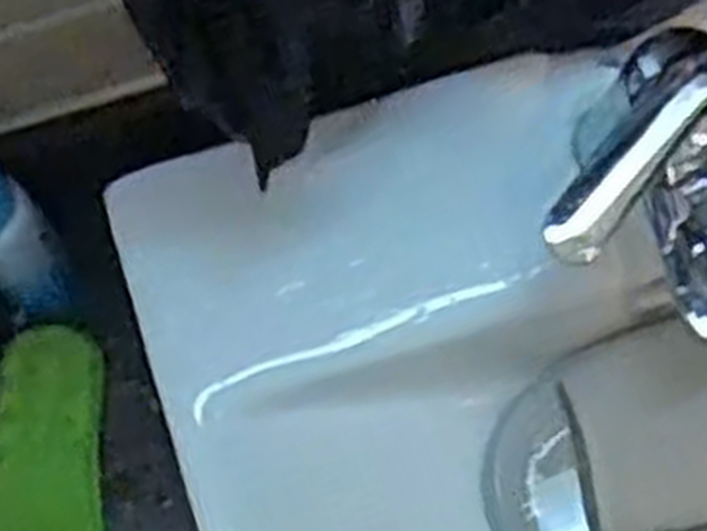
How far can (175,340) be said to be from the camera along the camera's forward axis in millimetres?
563

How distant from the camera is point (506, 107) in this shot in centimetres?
58.0

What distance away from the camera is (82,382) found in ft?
2.18

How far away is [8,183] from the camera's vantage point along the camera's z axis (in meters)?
0.60

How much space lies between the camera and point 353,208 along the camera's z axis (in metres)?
0.59

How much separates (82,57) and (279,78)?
0.15 m

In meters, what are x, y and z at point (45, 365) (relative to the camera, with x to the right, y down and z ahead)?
(-0.155, 0.051, 0.666)

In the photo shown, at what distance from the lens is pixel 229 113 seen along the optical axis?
456 mm

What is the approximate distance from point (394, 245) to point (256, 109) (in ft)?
0.43

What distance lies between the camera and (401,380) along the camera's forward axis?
574 millimetres

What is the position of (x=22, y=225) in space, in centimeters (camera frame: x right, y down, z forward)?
(-15.1, -1.7, 61.1)

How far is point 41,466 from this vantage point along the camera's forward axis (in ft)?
2.10

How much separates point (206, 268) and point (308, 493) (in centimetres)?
11.0

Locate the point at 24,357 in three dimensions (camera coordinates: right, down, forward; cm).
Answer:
(-16.7, 4.8, 67.5)

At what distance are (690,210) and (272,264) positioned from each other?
185 mm

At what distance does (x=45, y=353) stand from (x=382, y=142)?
211 millimetres

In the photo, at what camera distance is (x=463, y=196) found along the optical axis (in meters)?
0.57
